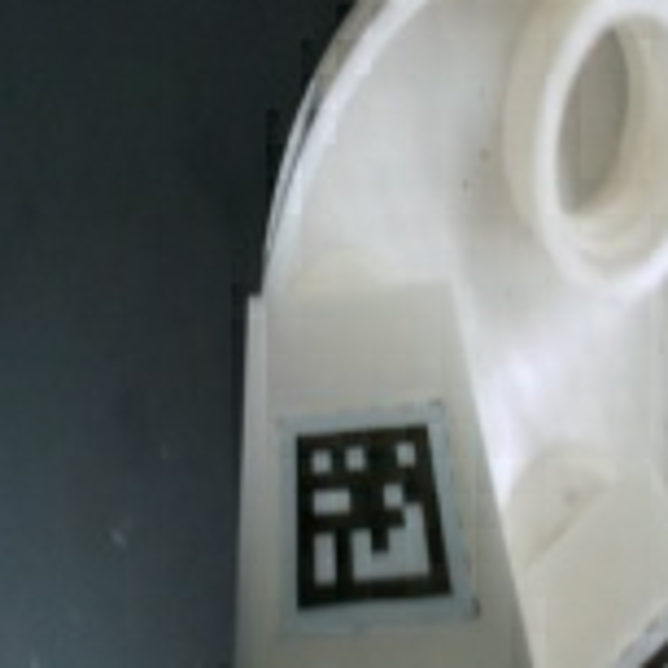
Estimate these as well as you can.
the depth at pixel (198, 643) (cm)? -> The camera is 16.5 centimeters from pixel (198, 643).
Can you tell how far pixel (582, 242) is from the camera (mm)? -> Approximately 131 millimeters.
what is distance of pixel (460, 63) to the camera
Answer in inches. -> Depth: 5.4 inches.
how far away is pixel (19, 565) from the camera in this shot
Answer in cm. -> Depth: 15.8 centimeters.
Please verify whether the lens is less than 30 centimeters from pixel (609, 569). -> yes
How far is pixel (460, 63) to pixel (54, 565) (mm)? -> I'd say 109 millimeters.
